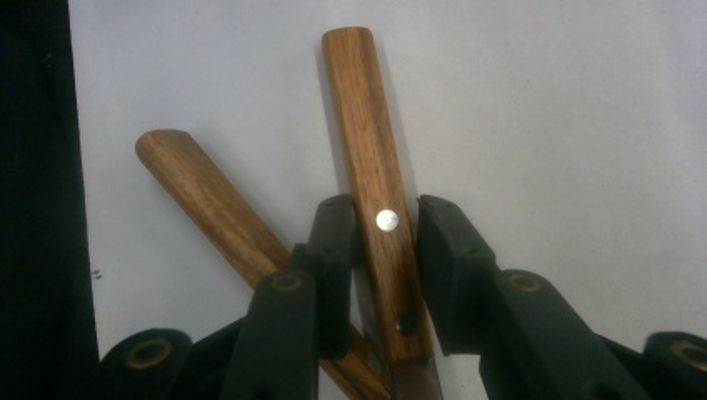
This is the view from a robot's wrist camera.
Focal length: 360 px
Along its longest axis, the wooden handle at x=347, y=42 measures 84 mm.
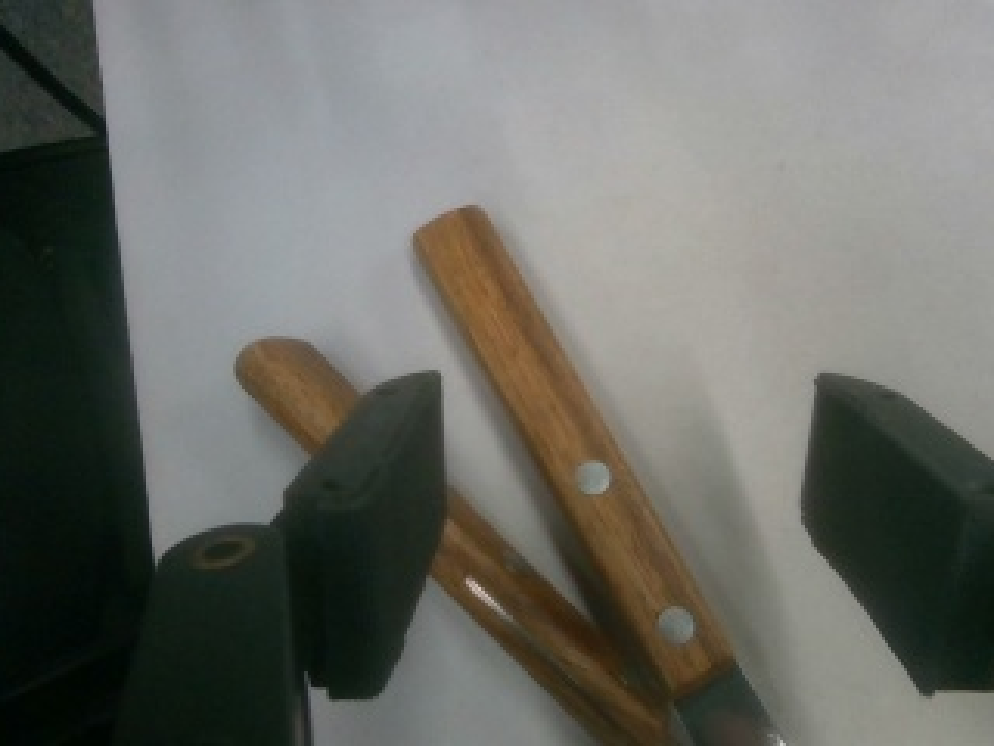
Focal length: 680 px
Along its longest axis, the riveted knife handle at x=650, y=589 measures 95 mm.
